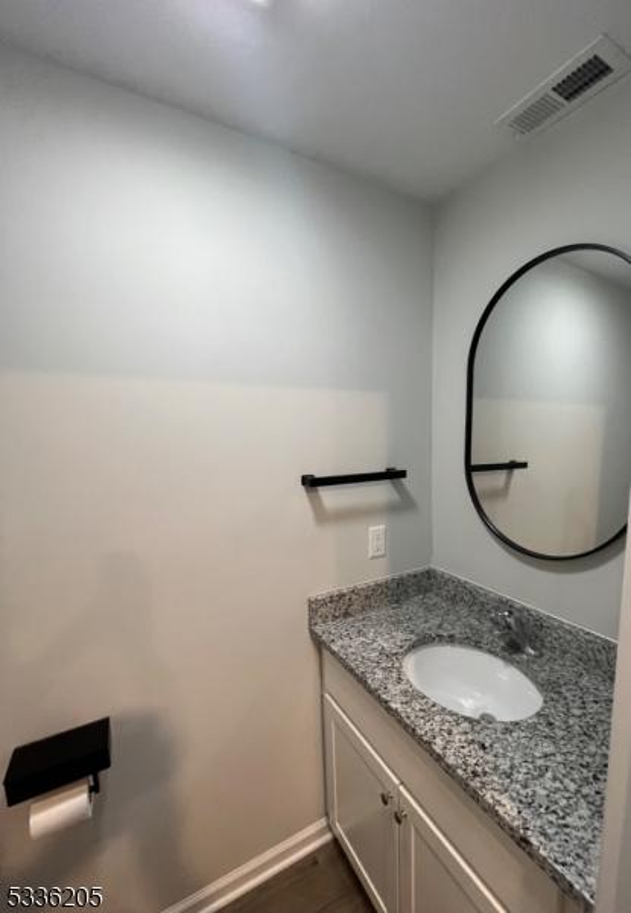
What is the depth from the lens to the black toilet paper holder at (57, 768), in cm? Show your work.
Edge pixels: (3, 781), (111, 744)
True size across the line of sight ≈ 28.4 cm
Size in the image = √((111 - 3)² + (781 - 744)²) = 114 px
Focal length ≈ 360 px
Depth = focal length × true size / size in the image = 360 × 28.4 / 114 = 89.7 cm
